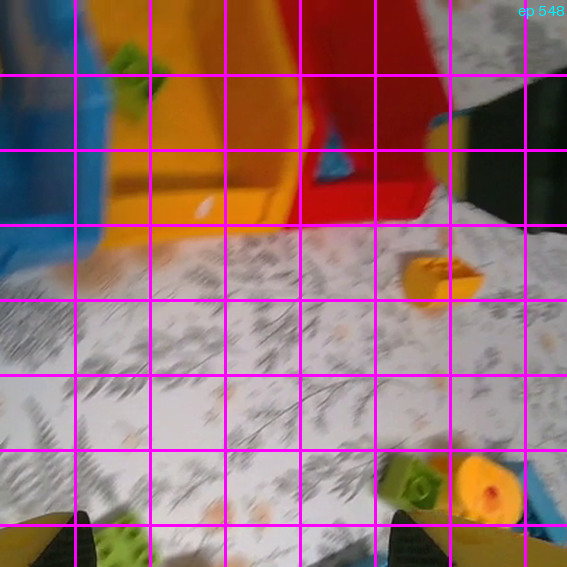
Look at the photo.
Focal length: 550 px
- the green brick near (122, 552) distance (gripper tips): 7.9 inches
